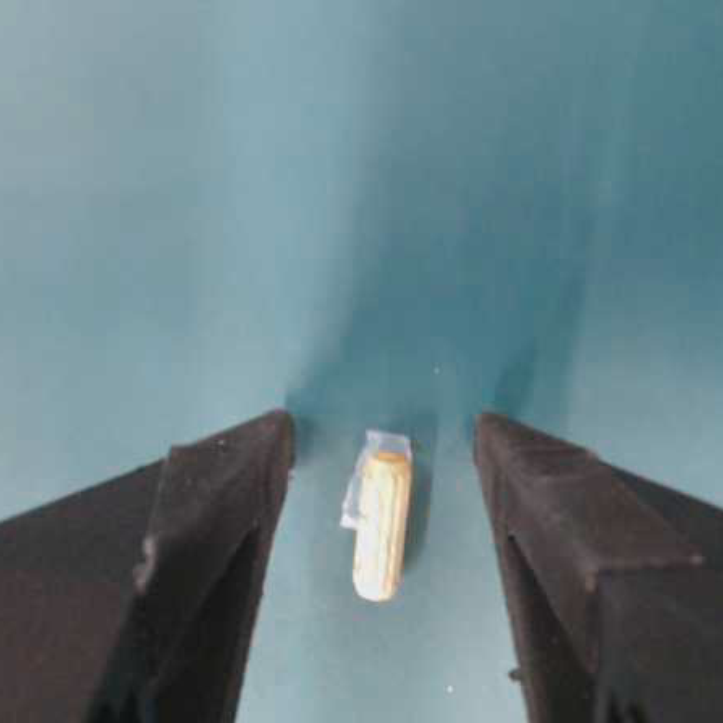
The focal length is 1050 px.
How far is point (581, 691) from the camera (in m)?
0.115
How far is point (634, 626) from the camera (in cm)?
8.4
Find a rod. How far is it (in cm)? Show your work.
Position in the image: (382, 526)
Opposite edges: (365, 599), (388, 431)
Size in the image = √((388 − 365)² + (599 − 431)²) = 170 px
Physical size ≈ 3.0 cm
Distance from the camera = focal length × physical size / size in the image = 1050 × 3.0 / 170 = 18.5 cm
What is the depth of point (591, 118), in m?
0.167
